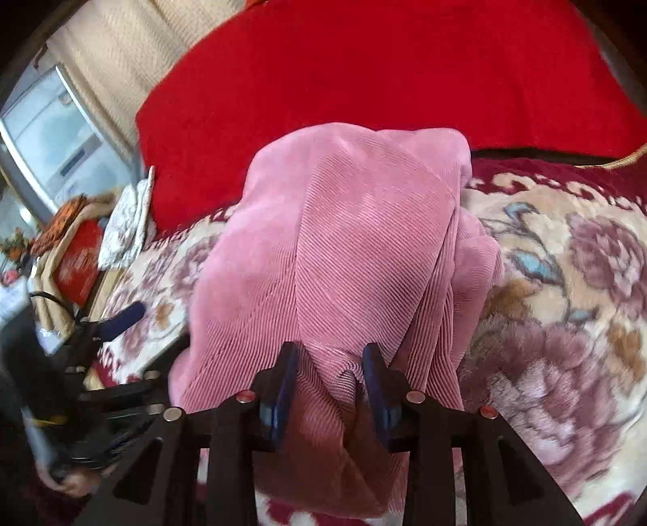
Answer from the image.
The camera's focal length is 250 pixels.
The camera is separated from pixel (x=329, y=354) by 4.2 inches.
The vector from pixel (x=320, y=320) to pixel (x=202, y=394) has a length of 2.7 inches.
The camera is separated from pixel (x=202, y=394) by 3.9 inches.
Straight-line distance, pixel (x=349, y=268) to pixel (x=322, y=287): 0.6 inches.
